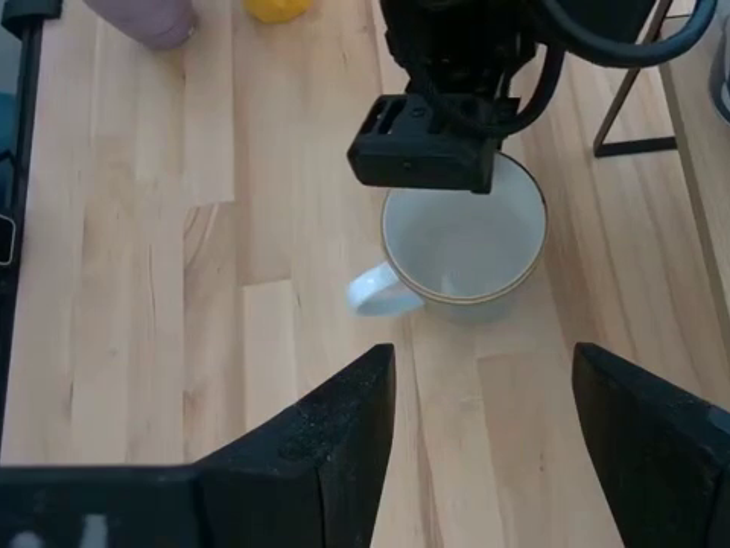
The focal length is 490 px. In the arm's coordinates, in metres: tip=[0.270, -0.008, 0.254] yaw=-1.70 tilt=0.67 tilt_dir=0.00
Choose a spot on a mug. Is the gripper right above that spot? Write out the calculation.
Mug: pixel (463, 242)
Going straight down, the gripper lands at: (490, 411)
Gap right in the picture ≈ -0.012 m
Gap up in the picture ≈ 0.085 m
Picture right, in the arm's axes = (cos(yaw), sin(yaw)) = (cos(-1.70), sin(-1.70)) = (-0.129, -0.992)
Picture up, in the arm's axes = (-sin(yaw), cos(yaw)) = (0.992, -0.129)
Move = gap right * picture right + gap up * picture up = -0.012 * (-0.129, -0.992) + 0.085 * (0.992, -0.129) = (0.086, 0.001) m
Target = tip + move = (0.270, -0.008) + (0.086, 0.001) = (0.356, -0.007) m
Length of the move = sqrt(0.086^2 + 0.001^2) = 0.086 m
Lined up (within 0.02 m)? 0.086 >= 0.02, so no
